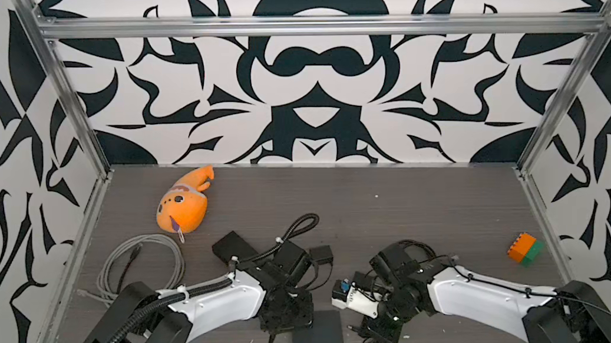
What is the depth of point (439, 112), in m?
1.165
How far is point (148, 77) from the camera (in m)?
1.080
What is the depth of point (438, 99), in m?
1.139
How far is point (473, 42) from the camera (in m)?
1.011
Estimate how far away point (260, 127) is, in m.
1.196
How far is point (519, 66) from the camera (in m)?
1.066
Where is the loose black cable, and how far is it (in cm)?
(137, 247), 105.2 cm
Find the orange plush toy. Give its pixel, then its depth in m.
(182, 211), 1.035 m
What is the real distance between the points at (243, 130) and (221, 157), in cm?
12.0
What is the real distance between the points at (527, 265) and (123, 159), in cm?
109.1
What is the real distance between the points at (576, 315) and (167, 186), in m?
0.894
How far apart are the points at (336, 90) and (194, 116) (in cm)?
37.2
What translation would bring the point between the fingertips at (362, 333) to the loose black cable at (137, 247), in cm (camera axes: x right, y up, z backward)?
-51.0, 16.6, -13.5
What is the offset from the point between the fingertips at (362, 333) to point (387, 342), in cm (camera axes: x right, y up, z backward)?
3.1, 1.2, 10.4
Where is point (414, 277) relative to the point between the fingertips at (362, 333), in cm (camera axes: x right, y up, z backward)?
4.7, 14.8, 22.3
